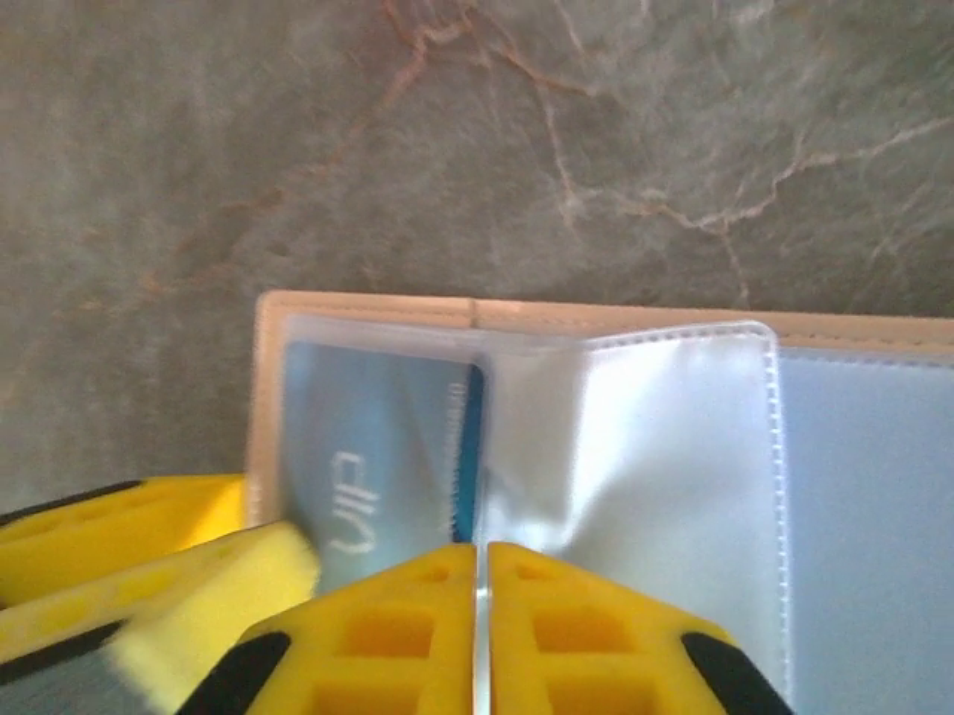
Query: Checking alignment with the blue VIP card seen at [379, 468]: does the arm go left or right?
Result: left
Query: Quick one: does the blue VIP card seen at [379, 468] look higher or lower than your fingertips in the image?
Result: higher
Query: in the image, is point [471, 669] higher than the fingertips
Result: no
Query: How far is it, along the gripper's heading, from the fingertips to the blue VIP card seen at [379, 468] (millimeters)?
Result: 28
